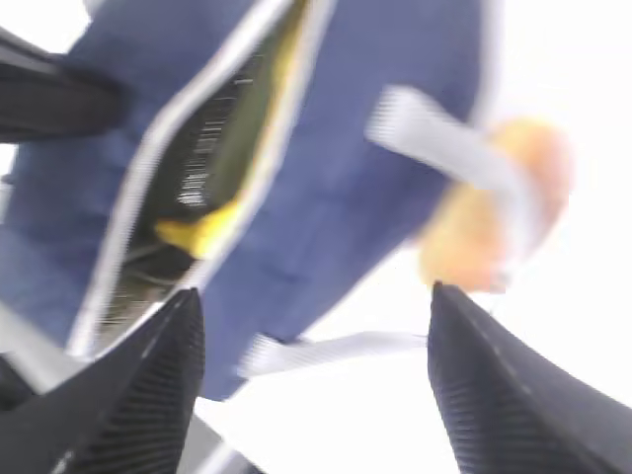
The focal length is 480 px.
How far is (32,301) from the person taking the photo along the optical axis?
25.3 cm

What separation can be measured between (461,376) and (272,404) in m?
0.335

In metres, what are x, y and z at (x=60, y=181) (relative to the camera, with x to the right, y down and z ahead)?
(-0.126, -0.019, 0.239)

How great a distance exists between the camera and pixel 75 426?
0.066 meters

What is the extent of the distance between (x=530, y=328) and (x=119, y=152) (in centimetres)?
26.2

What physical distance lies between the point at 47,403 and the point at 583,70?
313 millimetres

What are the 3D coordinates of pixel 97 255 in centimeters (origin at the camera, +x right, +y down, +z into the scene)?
(-11.4, 1.9, 25.2)

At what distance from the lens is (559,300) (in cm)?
29.9

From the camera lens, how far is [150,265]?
0.262m

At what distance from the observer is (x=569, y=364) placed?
30.1 cm

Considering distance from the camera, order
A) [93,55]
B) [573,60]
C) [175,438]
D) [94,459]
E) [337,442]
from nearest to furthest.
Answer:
[94,459] < [175,438] < [93,55] < [573,60] < [337,442]

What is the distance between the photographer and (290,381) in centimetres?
39.4

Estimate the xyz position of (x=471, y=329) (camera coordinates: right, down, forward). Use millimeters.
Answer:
(30, 21, 94)

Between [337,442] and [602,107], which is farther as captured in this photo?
[337,442]

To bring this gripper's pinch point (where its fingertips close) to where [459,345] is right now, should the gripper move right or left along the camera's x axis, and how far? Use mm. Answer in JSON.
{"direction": "right", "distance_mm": 29}

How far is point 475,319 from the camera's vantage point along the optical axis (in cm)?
9.8

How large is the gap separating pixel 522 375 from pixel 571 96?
0.260 meters

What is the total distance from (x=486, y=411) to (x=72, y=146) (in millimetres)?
220

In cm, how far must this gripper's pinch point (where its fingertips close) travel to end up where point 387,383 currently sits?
26.0

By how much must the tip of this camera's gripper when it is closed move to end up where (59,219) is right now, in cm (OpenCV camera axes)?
(-12.8, -2.5, 12.3)

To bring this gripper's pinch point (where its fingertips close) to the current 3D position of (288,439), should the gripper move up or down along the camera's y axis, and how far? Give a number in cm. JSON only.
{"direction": "down", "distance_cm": 15.4}

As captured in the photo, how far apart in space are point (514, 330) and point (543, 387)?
25.7 cm

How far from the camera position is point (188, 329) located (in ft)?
0.347

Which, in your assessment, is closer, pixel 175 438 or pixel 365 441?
pixel 175 438

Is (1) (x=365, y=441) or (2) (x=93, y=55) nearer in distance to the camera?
(2) (x=93, y=55)

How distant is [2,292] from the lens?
0.252 meters

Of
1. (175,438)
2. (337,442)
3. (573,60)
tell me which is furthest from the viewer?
(337,442)
